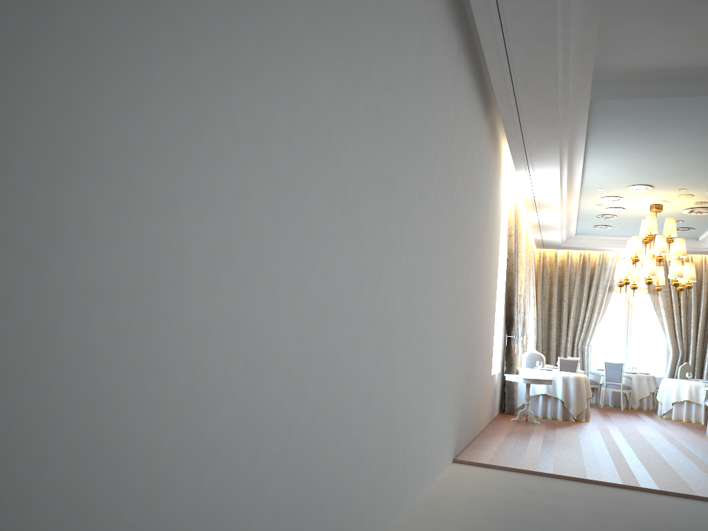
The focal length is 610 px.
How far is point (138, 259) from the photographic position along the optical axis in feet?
5.34

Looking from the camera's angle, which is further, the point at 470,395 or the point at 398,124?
the point at 470,395

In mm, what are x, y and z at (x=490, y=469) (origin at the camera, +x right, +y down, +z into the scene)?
(1440, 2154, 6465)

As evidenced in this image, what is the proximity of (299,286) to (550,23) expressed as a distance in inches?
155

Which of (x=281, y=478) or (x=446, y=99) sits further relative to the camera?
(x=446, y=99)

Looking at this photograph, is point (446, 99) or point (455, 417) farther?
point (455, 417)

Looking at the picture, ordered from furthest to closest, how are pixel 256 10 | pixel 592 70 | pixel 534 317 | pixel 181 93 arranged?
pixel 534 317 → pixel 592 70 → pixel 256 10 → pixel 181 93

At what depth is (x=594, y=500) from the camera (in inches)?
218

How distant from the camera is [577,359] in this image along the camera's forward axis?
43.0ft

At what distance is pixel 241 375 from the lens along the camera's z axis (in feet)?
7.15

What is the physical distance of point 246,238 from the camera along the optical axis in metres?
2.17

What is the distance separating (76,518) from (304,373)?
133 centimetres

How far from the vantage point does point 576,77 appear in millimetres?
6735

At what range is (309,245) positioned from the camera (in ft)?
8.84

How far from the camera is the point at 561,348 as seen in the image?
55.4 feet

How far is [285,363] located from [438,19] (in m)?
3.52

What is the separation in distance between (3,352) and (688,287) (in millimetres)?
12537

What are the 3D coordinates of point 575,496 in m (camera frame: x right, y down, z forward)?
(2.03, 2.12, 5.63)

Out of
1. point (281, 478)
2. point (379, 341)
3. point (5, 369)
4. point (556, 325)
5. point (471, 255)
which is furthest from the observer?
point (556, 325)

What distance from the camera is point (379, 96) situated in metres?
3.55

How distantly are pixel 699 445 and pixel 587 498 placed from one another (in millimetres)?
5002

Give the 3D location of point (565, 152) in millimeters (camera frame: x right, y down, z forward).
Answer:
(3072, -1639, 8889)

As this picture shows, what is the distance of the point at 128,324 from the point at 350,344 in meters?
1.79
